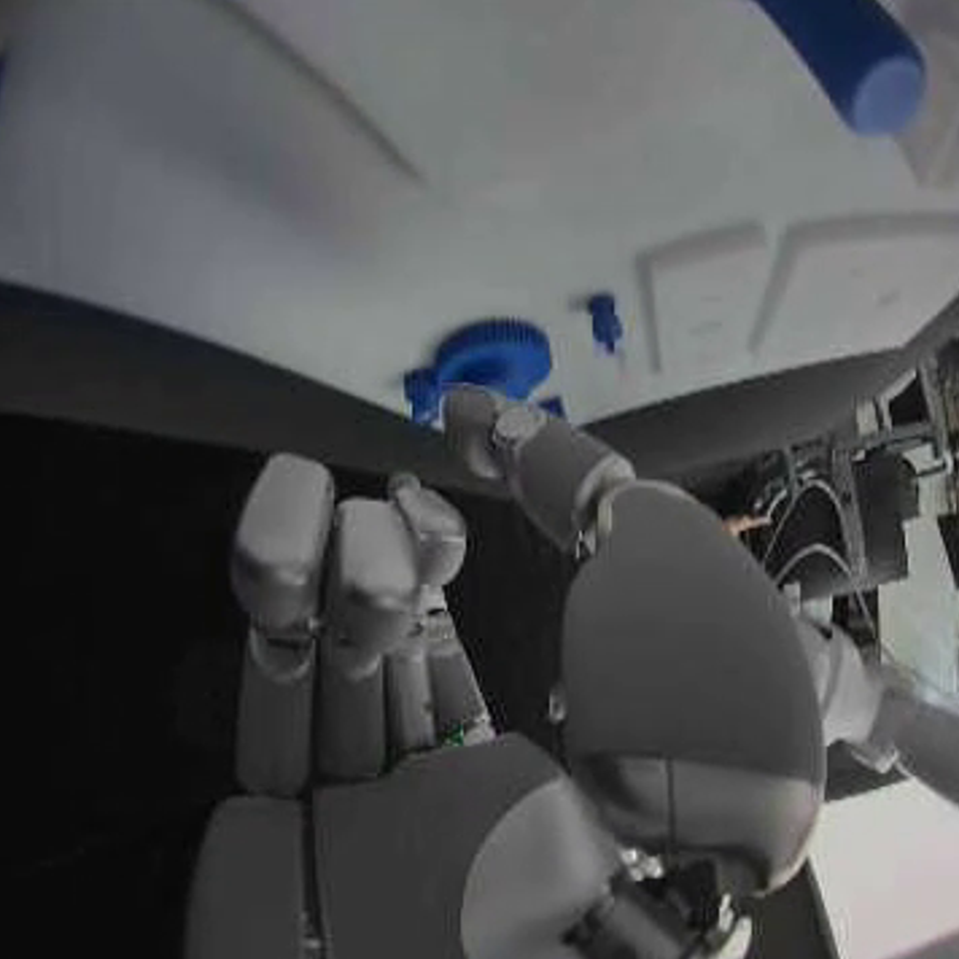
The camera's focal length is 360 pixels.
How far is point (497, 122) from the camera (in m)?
0.069
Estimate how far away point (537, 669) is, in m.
1.589
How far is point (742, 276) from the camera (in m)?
0.120
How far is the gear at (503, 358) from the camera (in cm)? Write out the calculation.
Real size ≈ 5.6 cm
Edges: (435, 358), (550, 358)
Size in the image = 550 - 435 = 115 px
Depth = focal length * real size / size in the image = 360 * 5.6 / 115 = 17.5 cm
